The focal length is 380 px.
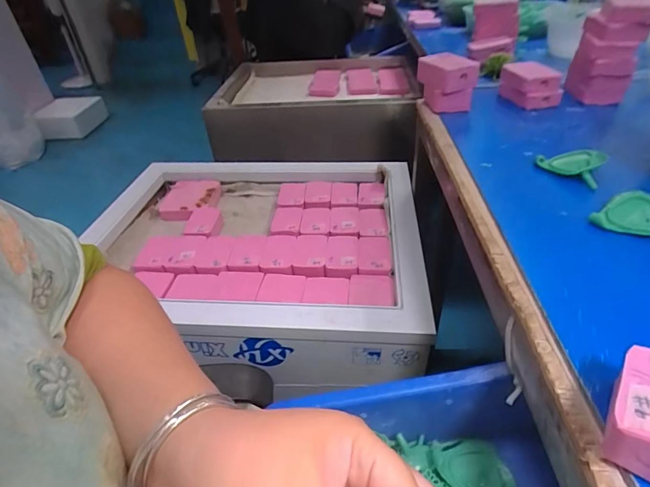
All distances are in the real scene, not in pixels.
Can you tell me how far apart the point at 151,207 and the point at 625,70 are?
2.356 feet

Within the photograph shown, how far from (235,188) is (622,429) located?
0.67m

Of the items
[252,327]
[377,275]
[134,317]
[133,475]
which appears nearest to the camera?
[133,475]

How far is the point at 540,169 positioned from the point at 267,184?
486mm

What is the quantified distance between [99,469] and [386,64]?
1107mm

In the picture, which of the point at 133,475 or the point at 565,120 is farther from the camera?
the point at 565,120

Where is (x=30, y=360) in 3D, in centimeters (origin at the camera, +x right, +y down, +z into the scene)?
(-12.8, 5.1, 16.7)

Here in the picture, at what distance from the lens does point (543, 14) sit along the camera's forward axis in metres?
0.78

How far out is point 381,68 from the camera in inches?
42.67

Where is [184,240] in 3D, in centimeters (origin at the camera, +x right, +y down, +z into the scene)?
(-21.5, -0.5, 58.6)

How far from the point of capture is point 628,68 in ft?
1.46

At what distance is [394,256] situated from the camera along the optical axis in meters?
0.53

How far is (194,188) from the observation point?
2.325ft

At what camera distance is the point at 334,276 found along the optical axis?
525mm

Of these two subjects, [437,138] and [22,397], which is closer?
[22,397]

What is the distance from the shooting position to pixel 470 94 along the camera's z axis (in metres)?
0.47

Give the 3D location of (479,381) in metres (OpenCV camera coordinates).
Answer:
(0.107, 0.096, 0.265)

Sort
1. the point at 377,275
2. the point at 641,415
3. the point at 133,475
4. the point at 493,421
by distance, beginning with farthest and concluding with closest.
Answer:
the point at 377,275, the point at 493,421, the point at 133,475, the point at 641,415

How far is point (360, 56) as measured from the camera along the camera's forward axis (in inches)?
44.90

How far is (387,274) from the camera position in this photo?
518mm

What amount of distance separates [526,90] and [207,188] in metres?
0.52

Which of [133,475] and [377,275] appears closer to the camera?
[133,475]

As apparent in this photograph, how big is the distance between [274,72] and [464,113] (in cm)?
78.2
